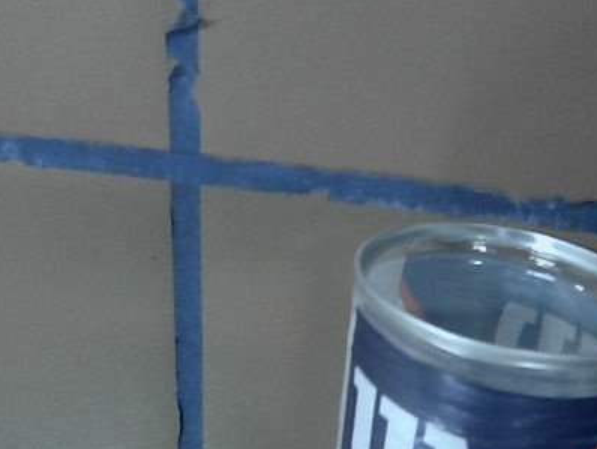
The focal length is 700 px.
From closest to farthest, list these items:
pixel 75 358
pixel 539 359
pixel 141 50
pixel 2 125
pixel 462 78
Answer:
pixel 539 359 < pixel 462 78 < pixel 141 50 < pixel 2 125 < pixel 75 358

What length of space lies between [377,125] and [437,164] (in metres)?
0.02

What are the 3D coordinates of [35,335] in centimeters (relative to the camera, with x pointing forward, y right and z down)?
(26.1, -9.5, 4.1)

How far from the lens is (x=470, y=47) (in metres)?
0.19

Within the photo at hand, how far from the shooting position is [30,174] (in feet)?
0.79

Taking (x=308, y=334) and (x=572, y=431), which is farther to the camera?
(x=308, y=334)

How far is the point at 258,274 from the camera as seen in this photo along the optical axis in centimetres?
22.9

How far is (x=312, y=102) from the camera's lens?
0.21m

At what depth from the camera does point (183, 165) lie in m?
0.22

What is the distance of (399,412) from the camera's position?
0.525 ft

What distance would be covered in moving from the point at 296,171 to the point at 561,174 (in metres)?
0.08

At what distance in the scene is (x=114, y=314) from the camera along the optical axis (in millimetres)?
249

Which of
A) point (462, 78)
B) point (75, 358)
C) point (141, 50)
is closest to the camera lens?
point (462, 78)

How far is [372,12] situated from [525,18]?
4.1 cm

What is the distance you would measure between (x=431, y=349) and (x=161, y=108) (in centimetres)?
11.7

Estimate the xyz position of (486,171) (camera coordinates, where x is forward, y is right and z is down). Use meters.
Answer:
(0.199, 0.054, -0.015)

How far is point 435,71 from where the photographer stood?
7.66 inches

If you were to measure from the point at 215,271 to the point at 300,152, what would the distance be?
0.05 metres

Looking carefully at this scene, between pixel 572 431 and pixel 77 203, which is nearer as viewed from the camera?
pixel 572 431

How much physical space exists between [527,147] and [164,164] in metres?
0.11

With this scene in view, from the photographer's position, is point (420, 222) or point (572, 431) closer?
point (572, 431)

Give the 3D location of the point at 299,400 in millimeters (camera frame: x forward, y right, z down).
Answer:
(241, 0, 61)

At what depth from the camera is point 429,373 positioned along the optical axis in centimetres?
15.3
